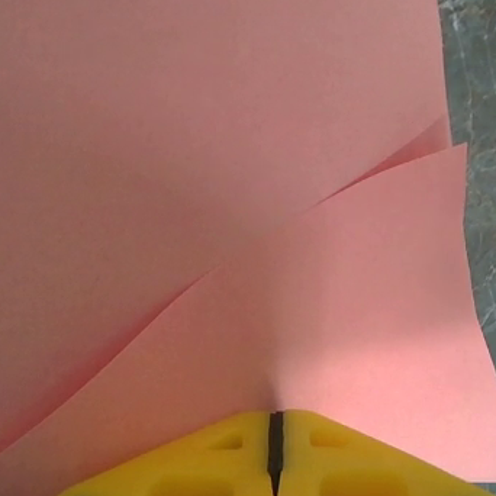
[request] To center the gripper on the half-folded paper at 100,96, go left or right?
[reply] left
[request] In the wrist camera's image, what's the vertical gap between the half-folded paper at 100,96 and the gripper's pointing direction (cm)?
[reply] up 5.7
